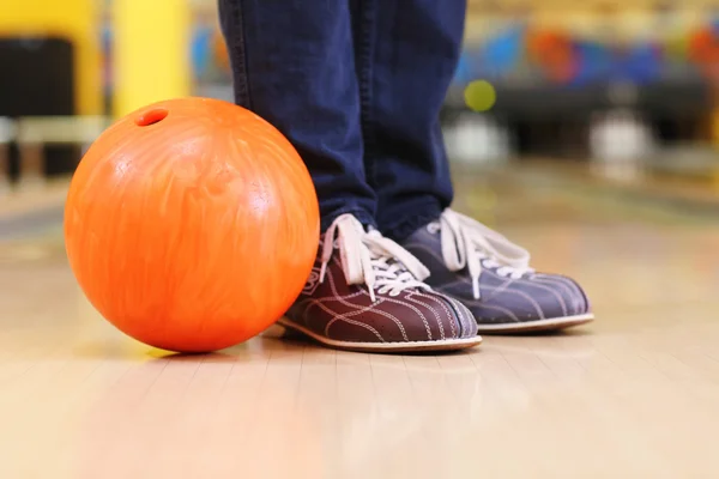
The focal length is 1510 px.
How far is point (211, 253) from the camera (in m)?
1.235
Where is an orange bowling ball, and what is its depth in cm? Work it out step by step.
Pixel: (192, 225)
Opposite edges: (65, 225), (319, 225)
Size in the image = 319 - 65 = 254 px
Physical size ≈ 21.1 cm
Depth = focal length × physical size / size in the image = 1510 × 21.1 / 254 = 125.4 cm
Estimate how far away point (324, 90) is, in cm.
135.3
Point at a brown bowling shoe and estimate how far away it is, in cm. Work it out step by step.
Pixel: (375, 298)
Opposite edges: (310, 274), (481, 339)
Size in the image = √((481 - 310)² + (339 - 274)²) = 183 px
Physical size ≈ 16.3 cm
Depth = focal length × physical size / size in the image = 1510 × 16.3 / 183 = 134.5 cm
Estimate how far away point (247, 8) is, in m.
1.341
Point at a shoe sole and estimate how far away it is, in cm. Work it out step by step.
Pixel: (385, 346)
Opposite edges: (277, 322), (478, 344)
Size in the image = √((478 - 277)² + (344 - 322)²) = 202 px
Physical size ≈ 17.5 cm
Depth = focal length × physical size / size in the image = 1510 × 17.5 / 202 = 130.8 cm
